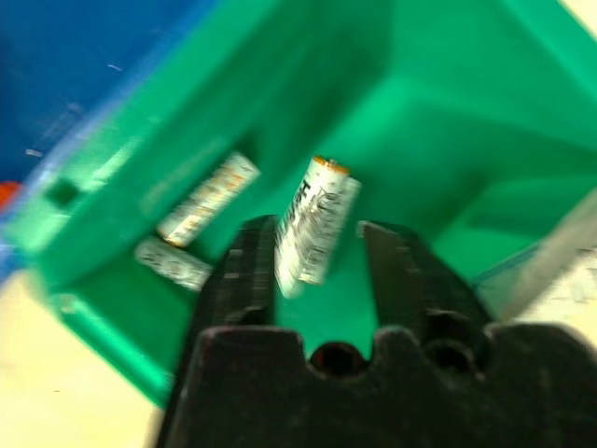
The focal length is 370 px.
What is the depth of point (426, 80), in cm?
14.4
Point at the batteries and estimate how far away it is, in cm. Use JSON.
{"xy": [315, 219], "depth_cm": 15.4}
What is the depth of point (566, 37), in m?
0.086
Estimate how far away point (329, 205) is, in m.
0.152
